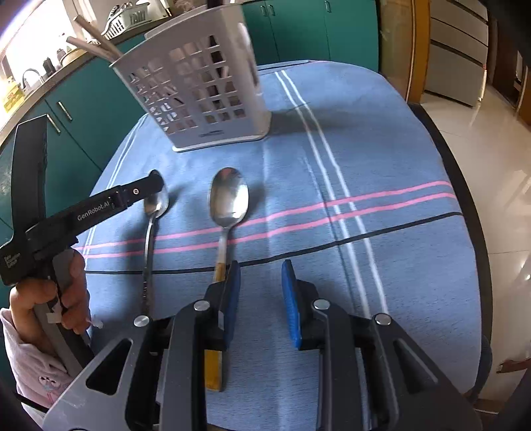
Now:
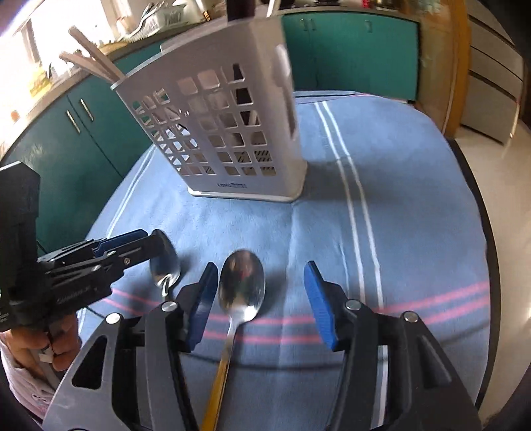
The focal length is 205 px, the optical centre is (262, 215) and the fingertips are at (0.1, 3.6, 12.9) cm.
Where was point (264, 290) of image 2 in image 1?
[247, 196]
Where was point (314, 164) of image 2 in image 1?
[277, 112]
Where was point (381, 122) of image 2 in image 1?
[334, 78]
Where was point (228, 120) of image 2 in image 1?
[206, 77]
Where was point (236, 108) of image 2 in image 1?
[212, 66]
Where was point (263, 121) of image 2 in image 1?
[233, 73]
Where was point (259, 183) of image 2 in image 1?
[233, 126]
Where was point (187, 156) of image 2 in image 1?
[174, 113]
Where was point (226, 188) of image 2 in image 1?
[206, 138]
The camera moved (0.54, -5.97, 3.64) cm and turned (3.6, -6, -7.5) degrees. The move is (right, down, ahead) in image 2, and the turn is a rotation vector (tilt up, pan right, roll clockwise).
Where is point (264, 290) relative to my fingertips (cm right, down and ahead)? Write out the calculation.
Same point in image 1: (247, 196)
Lens distortion: small
With the camera's turn undone = (247, 196) rotated by (-3.6, 6, 7.5) degrees = (270, 209)
Parallax in y = 209 − 290 = -81 px
Pixels from centre = 209 − 215 = -6 px
Depth = (focal length × move down − pixels from centre × move ahead) / parallax = (205 × (-5.97) − (-6) × 3.64) / (-81) = (-1223.85 − (-21.84)) / (-81) = -1202.01 / (-81) = 14.8 cm
Right of the camera ≈ 0.1 cm
Down from the camera ≈ 5.7 cm
From the fingertips = (right, down, depth) − fingertips = (0.1, 5.7, 14.8) − (0.1, 3.6, 12.9) = (0.0, 2.1, 1.9) cm
Between the fingers? no
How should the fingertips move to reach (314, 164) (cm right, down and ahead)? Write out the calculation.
Same point in image 1: (277, 112)
Lens distortion: too large to triangulate
Depth ≈ 21.7 cm
Right of the camera ≈ 5.7 cm
Down from the camera ≈ -5.6 cm
From the fingertips = (right, down, depth) − fingertips = (5.7, -5.6, 21.7) − (0.1, 3.6, 12.9) = (5.6, -9.2, 8.8) cm
Between the fingers? no
